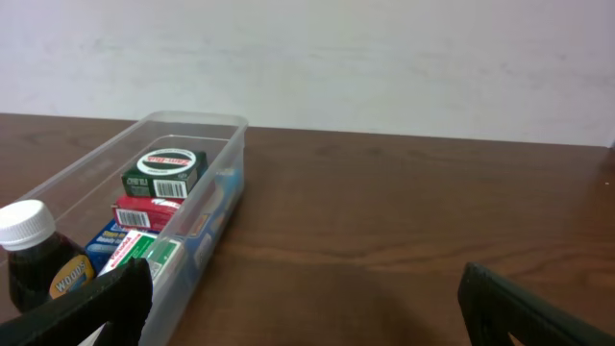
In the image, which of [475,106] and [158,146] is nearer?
[158,146]

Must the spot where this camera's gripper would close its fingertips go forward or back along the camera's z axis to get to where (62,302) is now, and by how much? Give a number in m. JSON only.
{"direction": "back", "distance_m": 0.029}

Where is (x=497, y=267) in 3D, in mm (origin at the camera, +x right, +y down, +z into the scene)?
(202, 101, 324)

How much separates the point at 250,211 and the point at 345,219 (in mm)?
119

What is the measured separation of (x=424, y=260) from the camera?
0.33 metres

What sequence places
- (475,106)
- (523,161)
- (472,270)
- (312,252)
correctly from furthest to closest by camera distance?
(475,106) > (523,161) > (312,252) > (472,270)

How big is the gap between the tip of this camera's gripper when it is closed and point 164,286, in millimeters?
183

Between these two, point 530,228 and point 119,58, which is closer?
point 530,228

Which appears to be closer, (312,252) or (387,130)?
(312,252)

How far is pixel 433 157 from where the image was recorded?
0.54 m

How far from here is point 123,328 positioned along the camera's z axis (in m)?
0.08

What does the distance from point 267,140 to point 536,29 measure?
0.48 metres

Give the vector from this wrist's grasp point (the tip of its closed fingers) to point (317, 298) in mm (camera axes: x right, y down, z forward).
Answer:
(12, 82, 191)

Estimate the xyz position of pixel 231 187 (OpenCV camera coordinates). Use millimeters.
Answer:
(-88, 19, 375)

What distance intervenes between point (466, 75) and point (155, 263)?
0.55m

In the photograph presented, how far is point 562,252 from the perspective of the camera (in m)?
0.35

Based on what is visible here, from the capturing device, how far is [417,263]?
0.33 m

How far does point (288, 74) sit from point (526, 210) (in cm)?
42.3

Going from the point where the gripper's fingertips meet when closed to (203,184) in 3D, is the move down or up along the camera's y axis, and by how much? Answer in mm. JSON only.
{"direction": "up", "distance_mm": 24}

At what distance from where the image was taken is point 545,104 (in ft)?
1.81

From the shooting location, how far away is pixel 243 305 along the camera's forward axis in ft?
0.91

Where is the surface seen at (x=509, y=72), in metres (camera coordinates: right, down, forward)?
(0.352, -0.170, 0.530)

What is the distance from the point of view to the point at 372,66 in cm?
54.3

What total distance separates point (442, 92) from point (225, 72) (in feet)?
1.29

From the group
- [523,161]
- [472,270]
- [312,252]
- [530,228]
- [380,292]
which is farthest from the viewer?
[523,161]

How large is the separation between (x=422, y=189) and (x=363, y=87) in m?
0.22

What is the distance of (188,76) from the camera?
0.58 metres
